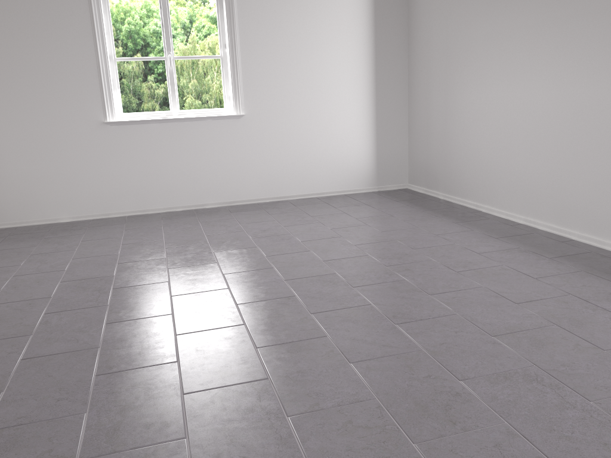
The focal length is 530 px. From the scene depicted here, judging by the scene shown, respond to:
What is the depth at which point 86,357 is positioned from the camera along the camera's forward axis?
2.11m

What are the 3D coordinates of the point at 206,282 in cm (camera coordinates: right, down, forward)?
(-55, 30, 293)

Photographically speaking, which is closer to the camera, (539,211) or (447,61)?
(539,211)

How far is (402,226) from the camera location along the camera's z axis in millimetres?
3985

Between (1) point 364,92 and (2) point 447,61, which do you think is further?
(1) point 364,92

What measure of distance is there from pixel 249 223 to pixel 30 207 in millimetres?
1994

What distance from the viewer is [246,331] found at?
89.7 inches

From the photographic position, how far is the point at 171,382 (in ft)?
6.18

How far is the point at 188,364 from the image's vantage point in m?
2.01

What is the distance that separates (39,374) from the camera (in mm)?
1991

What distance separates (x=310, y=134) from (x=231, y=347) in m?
3.41

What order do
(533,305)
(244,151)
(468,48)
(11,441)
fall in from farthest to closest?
1. (244,151)
2. (468,48)
3. (533,305)
4. (11,441)

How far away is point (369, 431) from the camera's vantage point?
1553 mm

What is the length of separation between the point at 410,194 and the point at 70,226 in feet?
10.4

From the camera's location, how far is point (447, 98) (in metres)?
4.71

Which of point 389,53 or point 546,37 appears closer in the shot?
point 546,37

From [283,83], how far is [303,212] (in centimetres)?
130

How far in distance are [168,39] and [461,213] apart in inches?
119

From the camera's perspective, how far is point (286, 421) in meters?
1.62

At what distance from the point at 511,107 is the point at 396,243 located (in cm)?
138

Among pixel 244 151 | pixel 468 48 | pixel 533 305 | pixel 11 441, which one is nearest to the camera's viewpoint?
pixel 11 441

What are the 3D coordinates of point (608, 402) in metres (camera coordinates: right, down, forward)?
(0.94, 0.54, 1.64)

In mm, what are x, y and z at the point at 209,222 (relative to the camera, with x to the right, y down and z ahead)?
(-807, -52, 4431)
